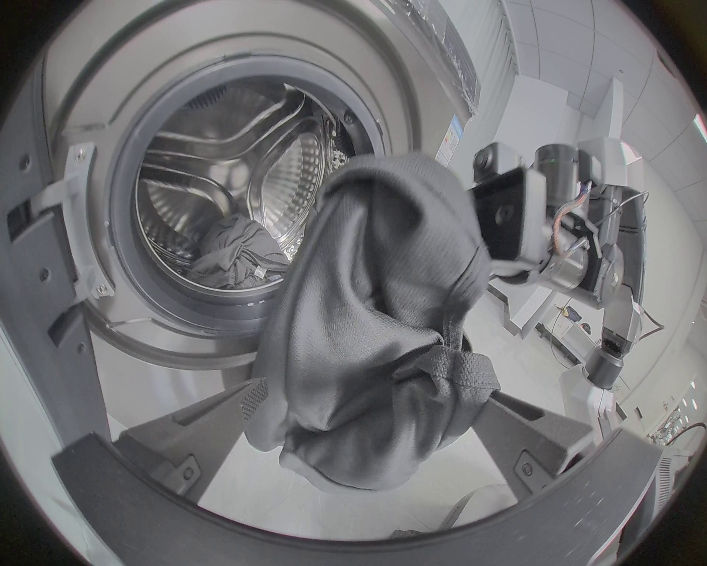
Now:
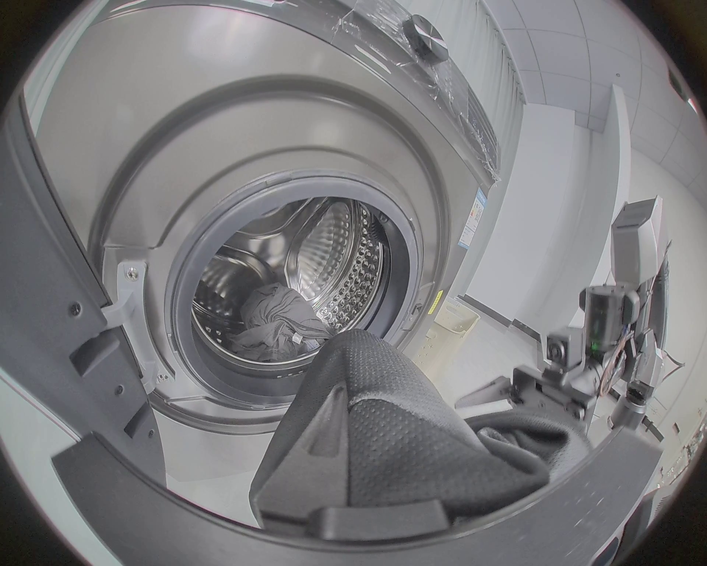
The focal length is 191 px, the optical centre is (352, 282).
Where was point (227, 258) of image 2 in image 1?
[188, 189]
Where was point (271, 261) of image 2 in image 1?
[233, 192]
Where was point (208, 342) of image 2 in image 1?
[156, 259]
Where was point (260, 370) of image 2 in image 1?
[215, 296]
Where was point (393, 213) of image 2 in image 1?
[359, 108]
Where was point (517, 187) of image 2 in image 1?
hidden
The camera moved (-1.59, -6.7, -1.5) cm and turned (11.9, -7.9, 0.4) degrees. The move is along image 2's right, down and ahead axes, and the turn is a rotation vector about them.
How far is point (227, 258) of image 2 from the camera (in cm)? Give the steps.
Match in image 1: (188, 189)
Lens distortion: too large to triangulate
Depth by eye ≈ 37.9 cm
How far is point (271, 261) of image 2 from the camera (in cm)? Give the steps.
Match in image 1: (233, 192)
Lens distortion: too large to triangulate
Depth by eye ≈ 43.0 cm
